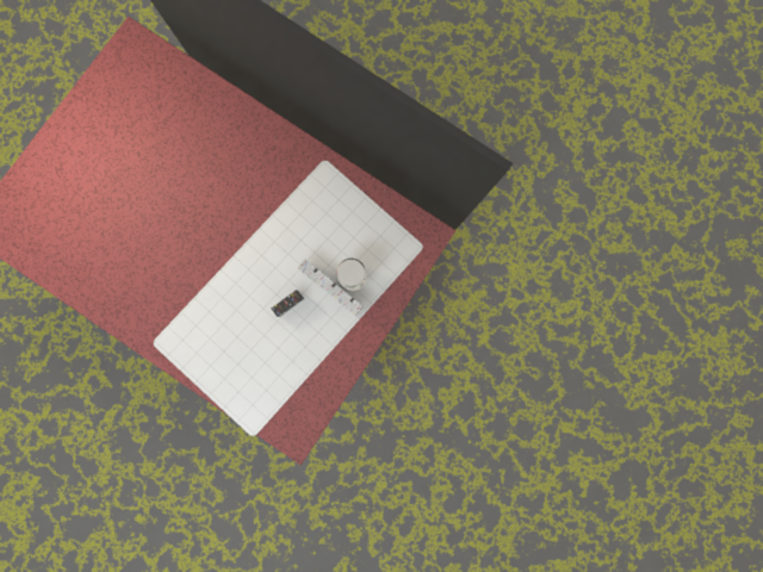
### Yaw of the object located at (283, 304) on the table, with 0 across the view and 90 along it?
37°

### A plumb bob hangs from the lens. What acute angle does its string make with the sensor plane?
85°

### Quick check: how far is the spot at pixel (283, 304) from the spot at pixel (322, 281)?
12.3cm

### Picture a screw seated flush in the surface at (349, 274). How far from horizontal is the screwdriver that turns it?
90°

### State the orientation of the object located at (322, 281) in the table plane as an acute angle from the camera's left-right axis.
39°

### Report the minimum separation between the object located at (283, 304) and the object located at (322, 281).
4.6cm

